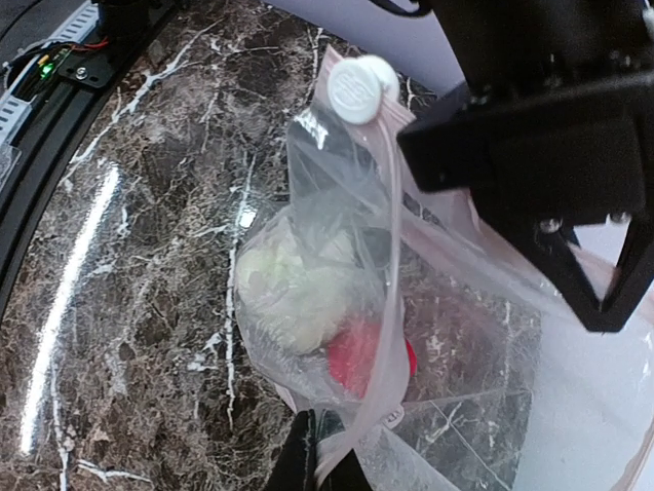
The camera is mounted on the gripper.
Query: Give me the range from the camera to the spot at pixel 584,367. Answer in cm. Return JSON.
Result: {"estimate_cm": 43.7}
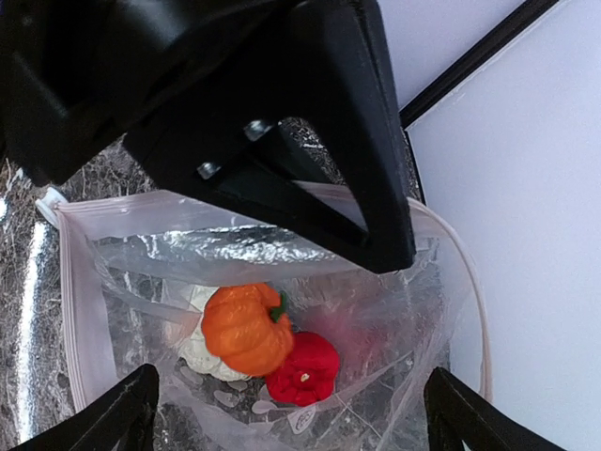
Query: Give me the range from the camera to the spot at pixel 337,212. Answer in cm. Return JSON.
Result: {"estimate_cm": 9.4}
